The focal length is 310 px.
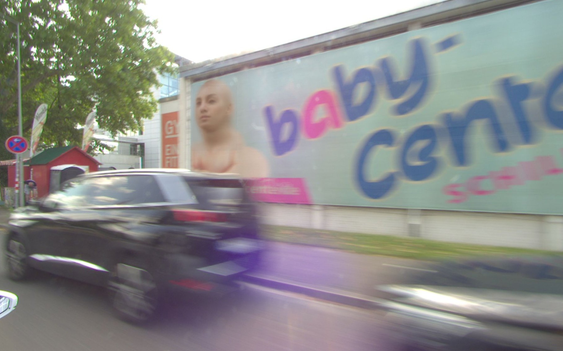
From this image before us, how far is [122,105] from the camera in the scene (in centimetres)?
2193

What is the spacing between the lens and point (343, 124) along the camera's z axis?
1179 cm

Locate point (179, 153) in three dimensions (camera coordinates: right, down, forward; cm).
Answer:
(-657, -135, 1983)

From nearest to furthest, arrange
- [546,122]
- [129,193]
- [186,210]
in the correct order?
[186,210], [129,193], [546,122]

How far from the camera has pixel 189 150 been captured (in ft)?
53.8

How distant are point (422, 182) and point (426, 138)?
1.44 meters

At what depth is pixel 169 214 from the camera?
3179 millimetres

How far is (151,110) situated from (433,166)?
2445 centimetres

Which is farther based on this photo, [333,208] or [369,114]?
[333,208]

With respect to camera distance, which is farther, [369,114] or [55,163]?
[55,163]

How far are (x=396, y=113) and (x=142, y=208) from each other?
31.3 feet

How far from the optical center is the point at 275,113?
1355 centimetres

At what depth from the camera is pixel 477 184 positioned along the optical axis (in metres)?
9.43

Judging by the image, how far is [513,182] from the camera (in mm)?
8981

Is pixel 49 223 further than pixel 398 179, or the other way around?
pixel 398 179

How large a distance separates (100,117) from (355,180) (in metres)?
21.6

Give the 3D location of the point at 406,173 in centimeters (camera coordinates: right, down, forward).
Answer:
(435, -7, 1054)

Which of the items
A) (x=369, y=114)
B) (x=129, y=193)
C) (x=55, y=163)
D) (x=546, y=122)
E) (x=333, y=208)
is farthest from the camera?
(x=55, y=163)

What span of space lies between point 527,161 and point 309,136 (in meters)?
7.25

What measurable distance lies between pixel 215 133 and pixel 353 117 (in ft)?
23.4

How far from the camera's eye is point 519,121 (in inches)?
350

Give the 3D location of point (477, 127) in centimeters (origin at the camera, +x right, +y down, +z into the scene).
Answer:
(612, -143, 943)

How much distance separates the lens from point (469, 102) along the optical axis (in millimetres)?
9568
